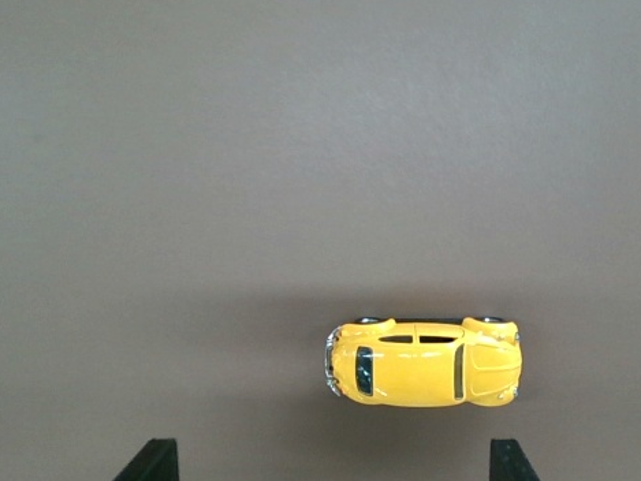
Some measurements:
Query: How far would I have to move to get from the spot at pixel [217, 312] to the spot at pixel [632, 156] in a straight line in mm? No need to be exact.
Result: 255
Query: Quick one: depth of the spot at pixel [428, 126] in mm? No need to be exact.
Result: 297
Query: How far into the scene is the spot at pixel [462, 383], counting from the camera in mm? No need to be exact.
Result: 275
